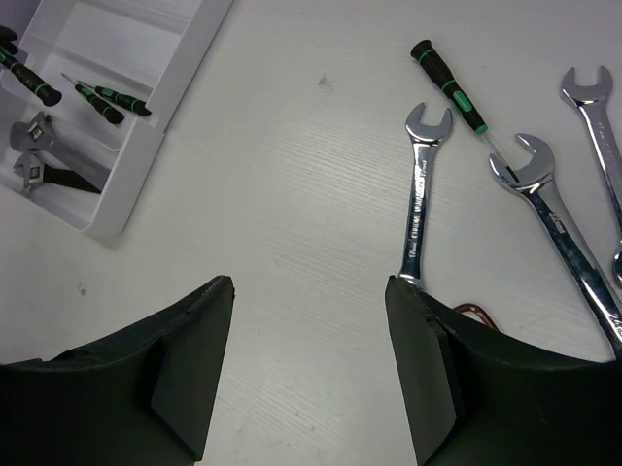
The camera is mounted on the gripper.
Would lining up on the adjustable wrench at [68, 179] mean heading right? Format: JSON Answer: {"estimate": false}
Robot, how far forward along the gripper's axis is the loose screwdriver at [449, 87] from your fingertips, in millimeters? No need to be exact. Format: JSON Answer: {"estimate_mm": 213}
left or right for the loose screwdriver at [449, 87]
Format: JSON Answer: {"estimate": "right"}
